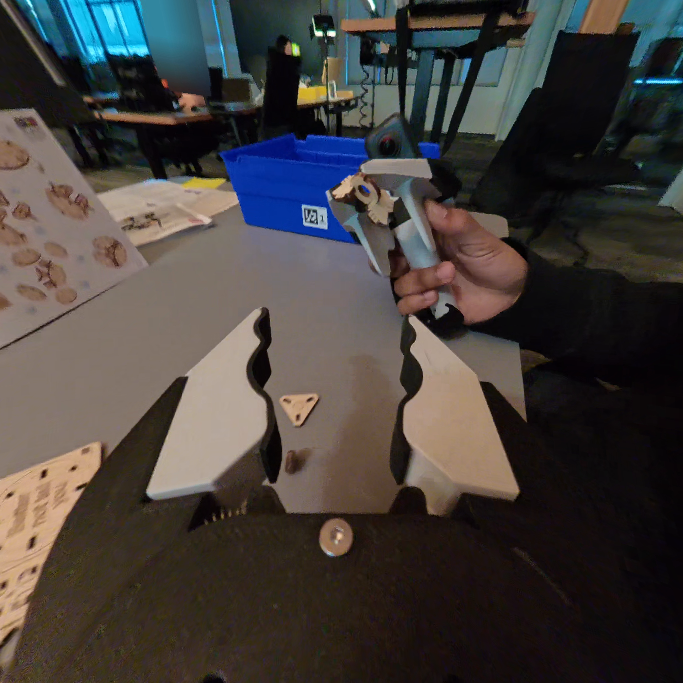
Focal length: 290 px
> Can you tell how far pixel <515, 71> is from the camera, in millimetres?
It's roughly 4763 mm from the lens.
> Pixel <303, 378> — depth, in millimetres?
Looks like 238 mm.
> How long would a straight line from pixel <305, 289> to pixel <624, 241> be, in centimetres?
roughly 286.6 cm
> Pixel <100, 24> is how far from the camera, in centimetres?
488.9 cm, roughly.
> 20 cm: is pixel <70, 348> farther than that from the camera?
yes
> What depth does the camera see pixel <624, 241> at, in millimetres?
I'd say 2120 mm.
